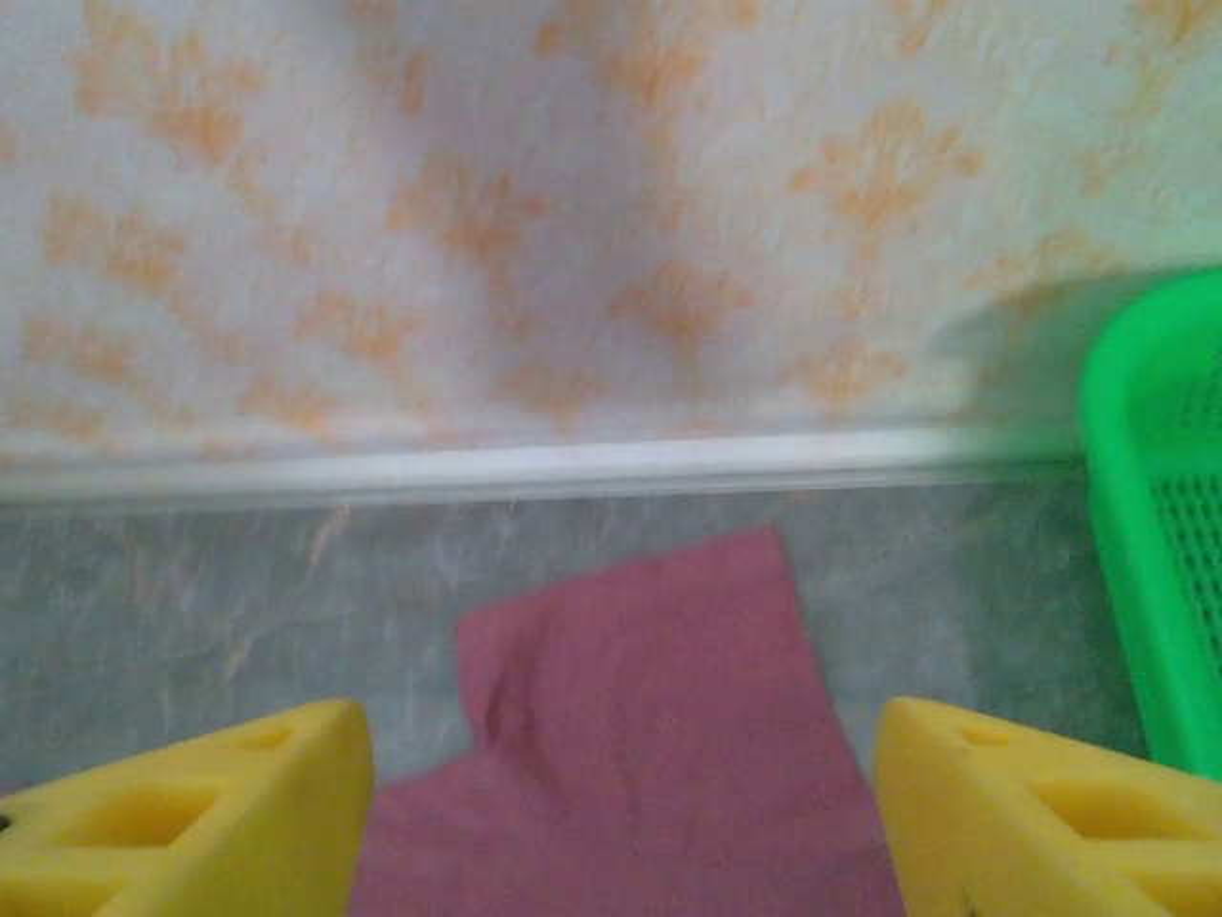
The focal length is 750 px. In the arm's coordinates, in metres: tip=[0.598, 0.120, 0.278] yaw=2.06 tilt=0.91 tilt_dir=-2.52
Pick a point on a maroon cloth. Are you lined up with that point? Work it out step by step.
Maroon cloth: pixel (659, 765)
Spot straight below the gripper: (718, 783)
Error right in the image ~ -0.025 m
Error up in the image ~ 0.008 m
Image right, in the arm's axes = (cos(yaw), sin(yaw)) = (cos(2.06), sin(2.06)) = (-0.470, 0.883)
Image up, in the arm's axes = (-sin(yaw), cos(yaw)) = (-0.883, -0.470)
Move = error right * image right + error up * image up = -0.025 * (-0.470, 0.883) + 0.008 * (-0.883, -0.470) = (0.005, -0.026) m
New position = tip + move = (0.598, 0.120) + (0.005, -0.026) = (0.603, 0.094) m
Distance to move = sqrt(0.005**2 + (-0.026)**2) = 0.026 m
Lined up (within 0.02 m)? 0.026 >= 0.02, so no
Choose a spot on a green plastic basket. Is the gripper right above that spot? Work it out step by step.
Green plastic basket: pixel (1152, 390)
Spot straight below the gripper: (718, 783)
Error right in the image ~ 0.187 m
Error up in the image ~ 0.142 m
Image right, in the arm's axes = (cos(yaw), sin(yaw)) = (cos(2.06), sin(2.06)) = (-0.470, 0.883)
Image up, in the arm's axes = (-sin(yaw), cos(yaw)) = (-0.883, -0.470)
Move = error right * image right + error up * image up = 0.187 * (-0.470, 0.883) + 0.142 * (-0.883, -0.470) = (-0.213, 0.098) m
New position = tip + move = (0.598, 0.120) + (-0.213, 0.098) = (0.385, 0.218) m
Distance to move = sqrt((-0.213)**2 + 0.098**2) = 0.234 m
Lined up (within 0.02 m)? 0.234 >= 0.02, so no
